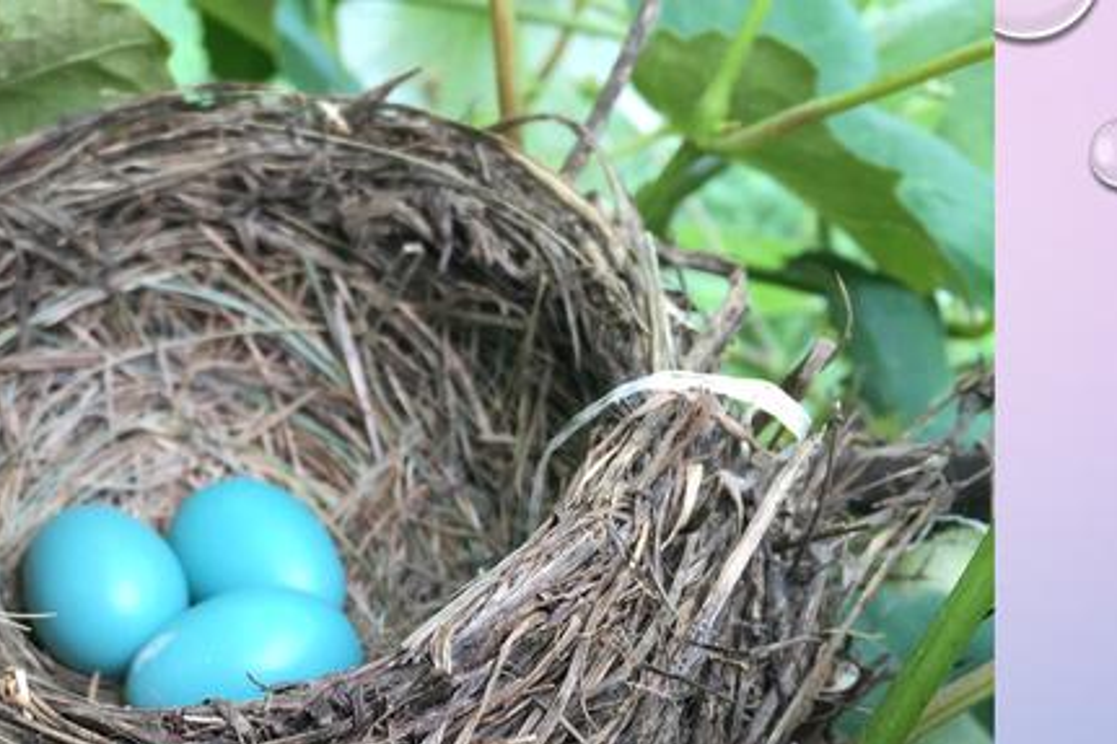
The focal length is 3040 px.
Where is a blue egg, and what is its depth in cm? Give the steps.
Location: (242, 649)
Opposite edges: (130, 672), (353, 626)
Apparent size = √((353 − 130)² + (672 − 626)²) = 228 px
True size ≈ 2.7 cm
Depth = focal length × true size / apparent size = 3040 × 2.7 / 228 = 36.0 cm
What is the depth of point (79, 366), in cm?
39.5
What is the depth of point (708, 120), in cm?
35.4
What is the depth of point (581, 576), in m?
0.307
